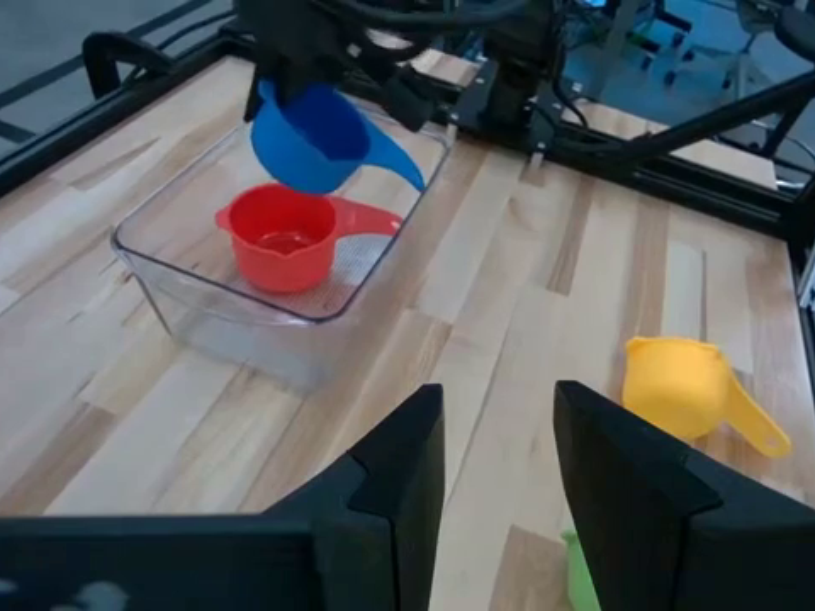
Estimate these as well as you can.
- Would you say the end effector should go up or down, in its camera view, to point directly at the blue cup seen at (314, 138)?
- up
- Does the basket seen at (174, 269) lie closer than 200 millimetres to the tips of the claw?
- nope
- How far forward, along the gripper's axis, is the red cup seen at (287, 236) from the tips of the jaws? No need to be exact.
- 376 millimetres
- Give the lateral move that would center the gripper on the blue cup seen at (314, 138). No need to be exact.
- left 98 millimetres
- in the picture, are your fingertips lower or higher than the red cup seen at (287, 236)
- lower
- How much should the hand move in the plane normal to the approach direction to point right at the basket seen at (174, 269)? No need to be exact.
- left 181 millimetres, down 36 millimetres
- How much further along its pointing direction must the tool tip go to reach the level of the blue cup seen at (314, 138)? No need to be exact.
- 277 millimetres
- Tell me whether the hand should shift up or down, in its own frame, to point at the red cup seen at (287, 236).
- down
